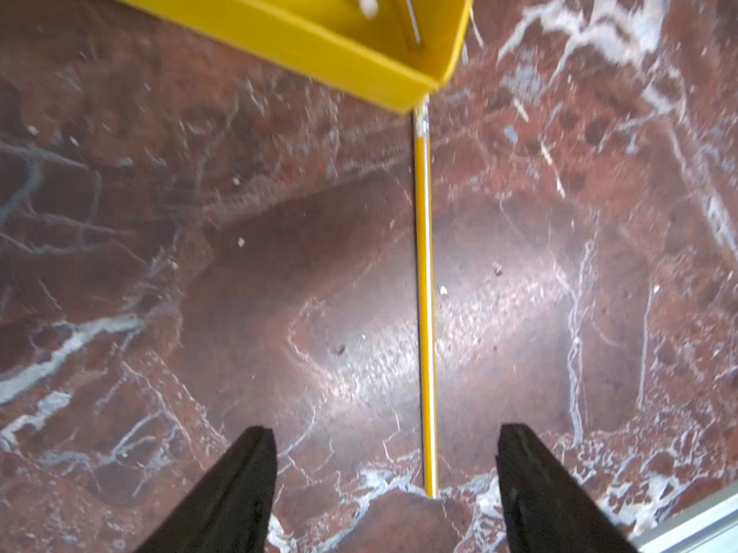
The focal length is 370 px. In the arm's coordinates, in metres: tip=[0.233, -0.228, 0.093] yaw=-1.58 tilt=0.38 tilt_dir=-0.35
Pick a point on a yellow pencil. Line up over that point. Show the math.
Yellow pencil: pixel (423, 162)
Where the gripper would land: (363, 327)
Error right in the image: about 0.028 m
Error up in the image: about 0.074 m
Image right, in the arm's axes = (cos(yaw), sin(yaw)) = (cos(-1.58), sin(-1.58)) = (-0.009, -1.000)
Image up, in the arm's axes = (-sin(yaw), cos(yaw)) = (1.000, -0.009)
Move = error right * image right + error up * image up = 0.028 * (-0.009, -1.000) + 0.074 * (1.000, -0.009) = (0.074, -0.029) m
Goal = tip + move = (0.233, -0.228) + (0.074, -0.029) = (0.307, -0.257) m
Distance to move = sqrt(0.074^2 + (-0.029)^2) = 0.079 m
Lined up before moving (within 0.02 m)? 0.079 >= 0.02, so no
